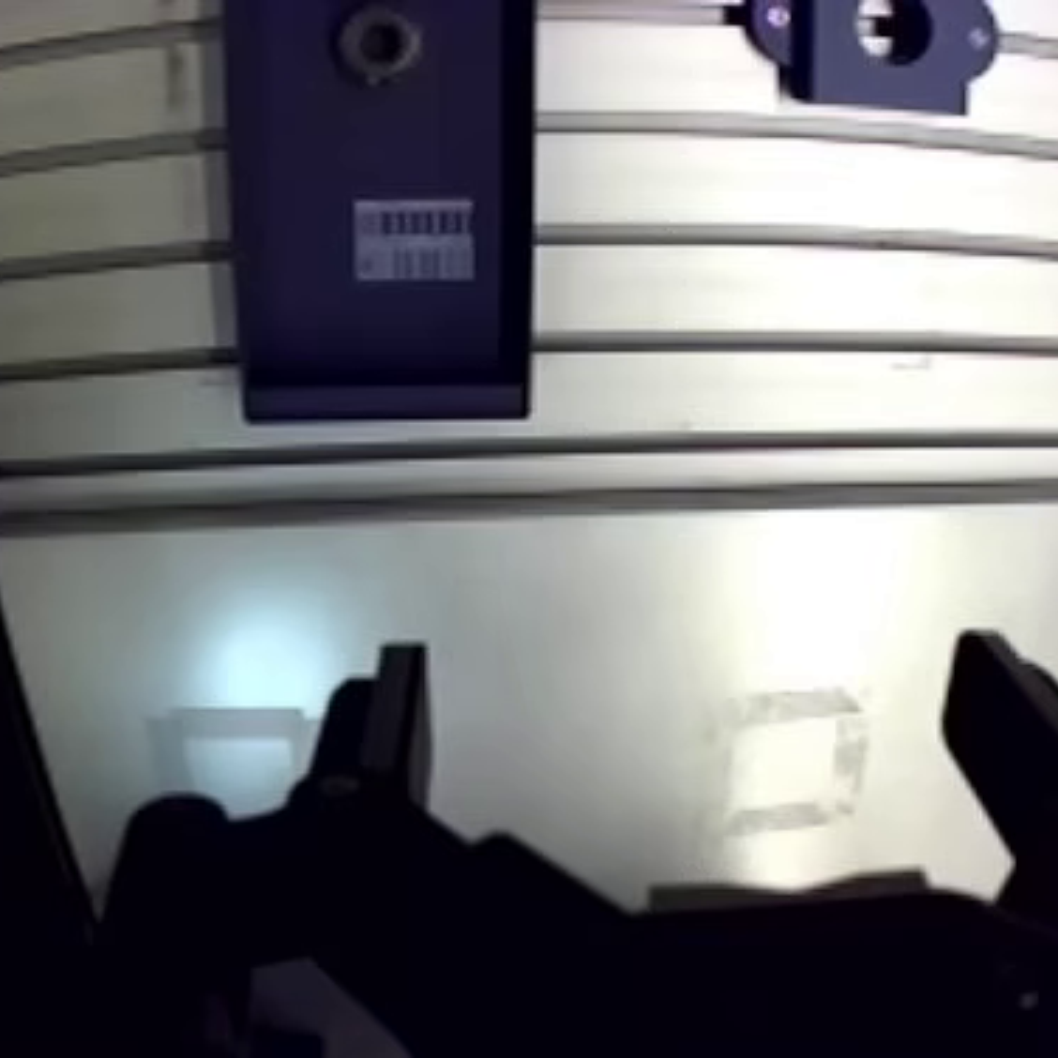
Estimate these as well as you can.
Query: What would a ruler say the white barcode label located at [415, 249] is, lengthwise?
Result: 51 millimeters.
